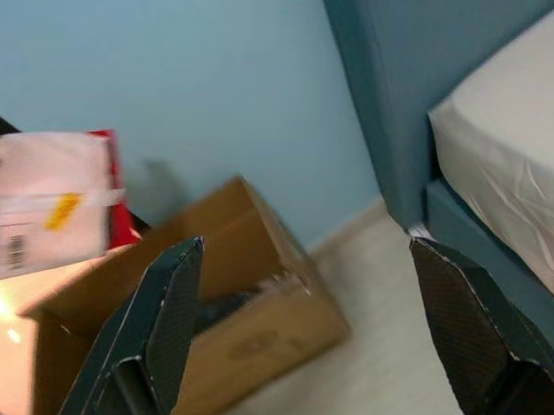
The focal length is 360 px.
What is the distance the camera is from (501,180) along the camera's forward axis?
0.44m

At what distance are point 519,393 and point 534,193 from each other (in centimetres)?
42.0

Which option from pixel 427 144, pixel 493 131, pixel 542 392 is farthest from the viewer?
pixel 427 144

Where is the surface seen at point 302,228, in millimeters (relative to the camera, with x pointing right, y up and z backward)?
(53, -44, -755)

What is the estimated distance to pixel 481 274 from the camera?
0.08 m

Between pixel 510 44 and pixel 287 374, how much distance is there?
0.69 metres

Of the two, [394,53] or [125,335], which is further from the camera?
[394,53]

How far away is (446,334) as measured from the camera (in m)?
0.09

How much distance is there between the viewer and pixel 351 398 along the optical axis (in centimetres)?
75.3

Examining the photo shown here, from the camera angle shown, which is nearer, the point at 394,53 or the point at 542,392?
the point at 542,392

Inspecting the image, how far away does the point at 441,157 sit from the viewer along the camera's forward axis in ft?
1.89

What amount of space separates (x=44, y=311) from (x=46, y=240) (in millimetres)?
397

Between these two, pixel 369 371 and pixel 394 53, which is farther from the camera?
pixel 369 371

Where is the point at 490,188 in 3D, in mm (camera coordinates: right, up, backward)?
(278, 24, -467)

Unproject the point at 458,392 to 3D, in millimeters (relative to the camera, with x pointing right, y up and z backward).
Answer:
(43, -44, -85)

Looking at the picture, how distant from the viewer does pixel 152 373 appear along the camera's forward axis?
2.81 inches

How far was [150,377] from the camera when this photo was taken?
0.231 ft

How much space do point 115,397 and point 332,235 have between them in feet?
2.50

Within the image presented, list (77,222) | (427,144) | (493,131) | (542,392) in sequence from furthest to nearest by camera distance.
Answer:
(427,144) > (493,131) > (77,222) > (542,392)

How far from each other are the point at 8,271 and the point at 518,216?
53.2cm

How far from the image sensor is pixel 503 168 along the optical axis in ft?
1.42

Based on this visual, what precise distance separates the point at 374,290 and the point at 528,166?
1.576 ft

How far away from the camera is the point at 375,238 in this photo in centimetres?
86.3
